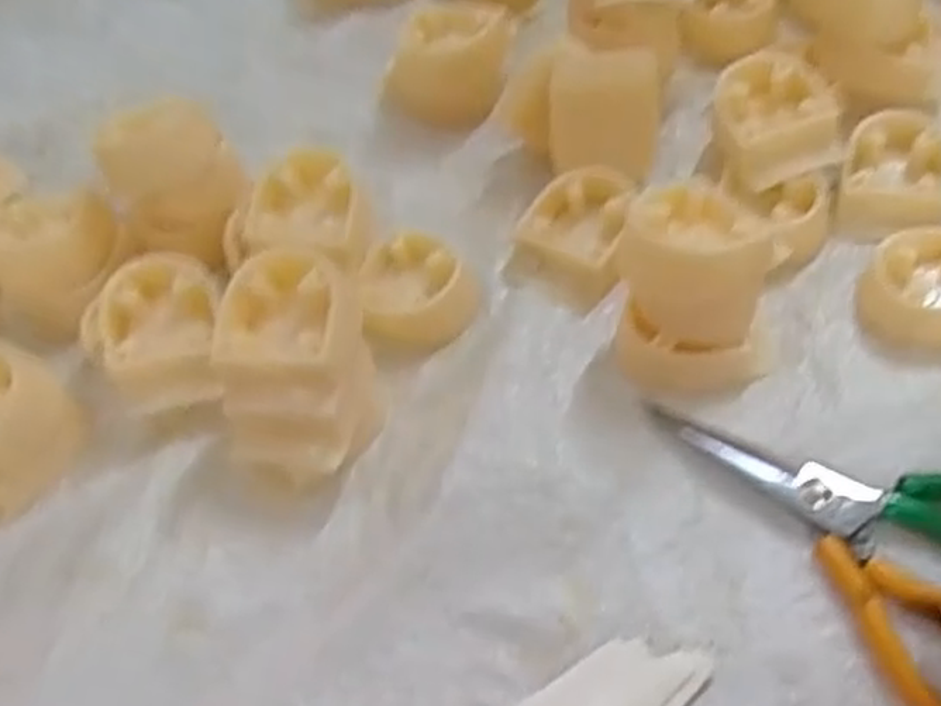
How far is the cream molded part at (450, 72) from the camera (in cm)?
49.0
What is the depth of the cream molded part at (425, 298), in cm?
42.3
